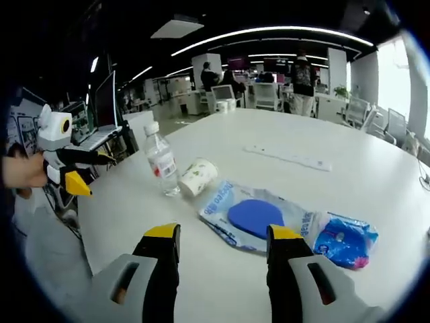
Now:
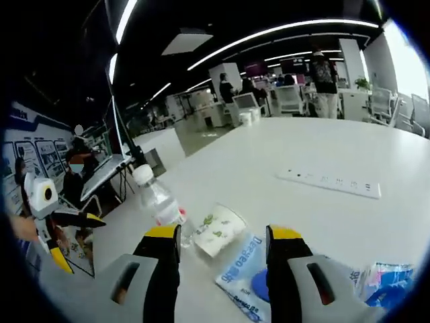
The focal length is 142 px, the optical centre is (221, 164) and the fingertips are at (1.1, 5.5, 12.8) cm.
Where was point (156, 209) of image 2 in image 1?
[157, 155]
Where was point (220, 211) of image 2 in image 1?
[201, 161]
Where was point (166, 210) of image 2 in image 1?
[164, 157]
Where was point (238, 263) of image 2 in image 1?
[216, 200]
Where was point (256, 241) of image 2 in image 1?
[229, 185]
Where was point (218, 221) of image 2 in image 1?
[199, 167]
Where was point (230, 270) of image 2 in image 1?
[210, 206]
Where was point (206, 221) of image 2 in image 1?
[189, 168]
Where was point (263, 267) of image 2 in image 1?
[235, 203]
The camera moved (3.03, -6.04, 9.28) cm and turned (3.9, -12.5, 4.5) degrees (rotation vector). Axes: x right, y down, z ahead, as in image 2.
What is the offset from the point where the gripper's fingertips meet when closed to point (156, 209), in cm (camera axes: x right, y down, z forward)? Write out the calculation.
In image 1: (157, 155)
Lens distortion: too large to triangulate
Estimated depth ≈ 19.1 cm
Right of the camera ≈ -9.9 cm
Down from the camera ≈ 6.9 cm
From the fingertips = (right, down, depth) - fingertips = (-9.9, 6.9, 19.1) - (1.1, 5.5, 12.8) = (-11.0, 1.4, 6.3) cm
Between the fingers? no
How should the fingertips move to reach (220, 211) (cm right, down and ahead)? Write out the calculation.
In image 1: (201, 161)
Lens distortion: small
Without the rotation = (201, 161) rotated by (-3.9, 12.5, -4.5) degrees = (232, 171)
Shift in y = 171 - 211 = -40 px
Pixels from centre = 171 - 164 = 7 px
Depth = (focal length · move down - pixels from centre · move ahead) / shift = (142 · (-6.04) - 7 · 9.28) / (-40) = (-857.68 - 64.96) / (-40) = -922.64 / (-40) = 23.1 cm
Right of the camera ≈ -0.2 cm
Down from the camera ≈ 8.0 cm
From the fingertips = (right, down, depth) - fingertips = (-0.2, 8.0, 23.1) - (1.1, 5.5, 12.8) = (-1.3, 2.5, 10.3) cm
Between the fingers? no
